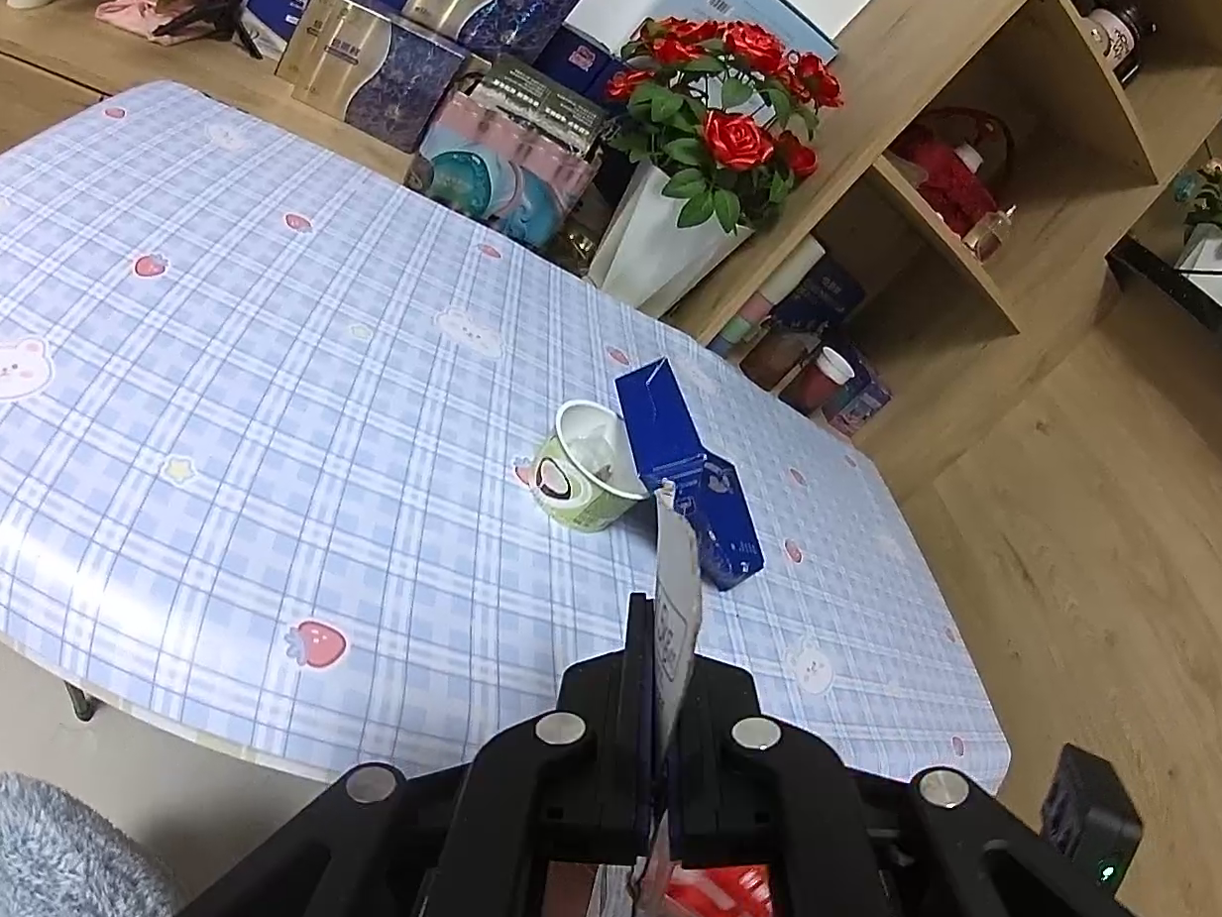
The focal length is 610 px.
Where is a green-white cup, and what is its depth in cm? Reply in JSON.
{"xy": [585, 469], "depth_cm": 38.1}
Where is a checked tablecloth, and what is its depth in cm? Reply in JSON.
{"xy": [213, 390], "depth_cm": 28.8}
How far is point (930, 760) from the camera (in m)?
0.498
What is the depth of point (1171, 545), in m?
0.618
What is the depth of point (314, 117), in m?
0.644
